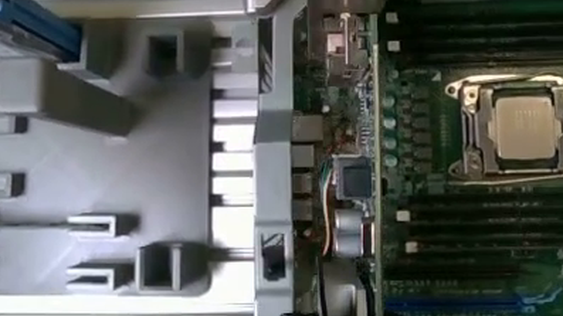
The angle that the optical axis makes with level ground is 83°.
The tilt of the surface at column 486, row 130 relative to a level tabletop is 3°.
